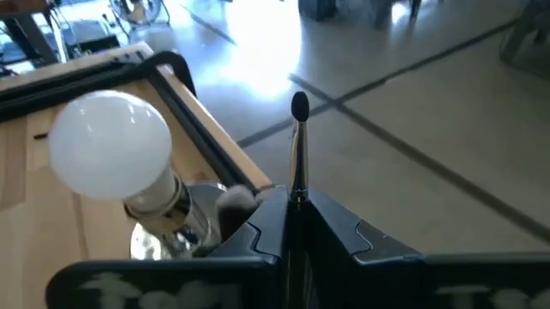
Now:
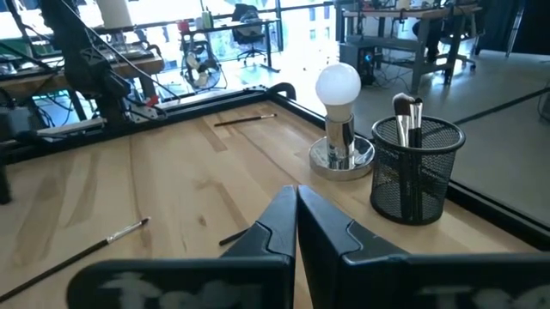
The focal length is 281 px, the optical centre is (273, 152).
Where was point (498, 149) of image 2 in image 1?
[457, 95]
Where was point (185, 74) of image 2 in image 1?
[115, 5]
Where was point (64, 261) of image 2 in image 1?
out of view
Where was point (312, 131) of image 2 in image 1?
[179, 154]
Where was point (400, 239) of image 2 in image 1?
out of view
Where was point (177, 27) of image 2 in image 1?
out of view
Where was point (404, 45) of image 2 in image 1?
out of view
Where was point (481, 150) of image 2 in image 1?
[441, 96]
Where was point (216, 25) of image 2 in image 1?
out of view
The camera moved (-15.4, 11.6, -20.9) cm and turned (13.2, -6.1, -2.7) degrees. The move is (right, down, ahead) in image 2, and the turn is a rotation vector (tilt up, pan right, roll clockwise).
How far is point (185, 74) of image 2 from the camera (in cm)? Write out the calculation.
In image 1: (115, 5)
Lens distortion: small
Without the rotation = (115, 5) rotated by (-13.2, 6.1, 2.7) degrees = (168, 79)
Parallax in x = 168 − 185 = -17 px
Pixels from centre = 168 − 273 = -105 px
Depth = (focal length × move right − pixels from centre × move ahead) / parallax = (281 × (-15.4) − (-105) × (-20.9)) / (-17) = (-4327.4 − 2194.5) / (-17) = -6521.9 / (-17) = 383.6 cm
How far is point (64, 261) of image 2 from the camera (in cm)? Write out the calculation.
In image 1: out of view, so can't triangulate
Depth by eye ≈ 30.8 cm
